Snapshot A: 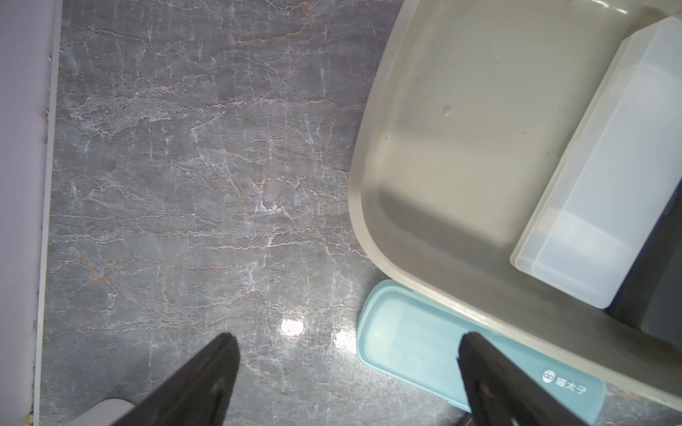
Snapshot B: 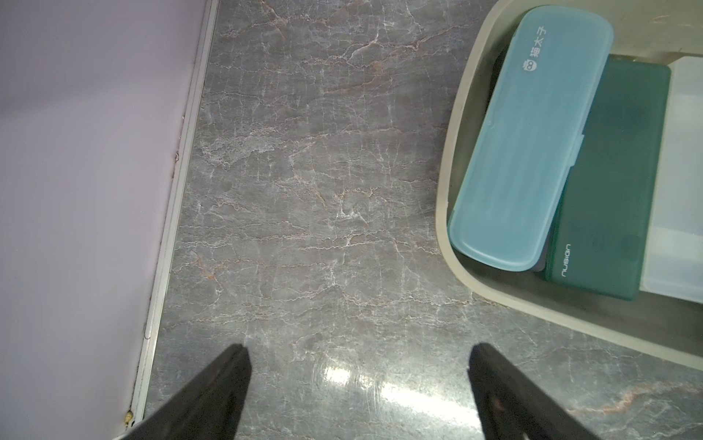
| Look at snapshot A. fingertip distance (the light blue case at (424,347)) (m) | 0.150 |
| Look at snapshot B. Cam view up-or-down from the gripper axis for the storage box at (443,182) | up |
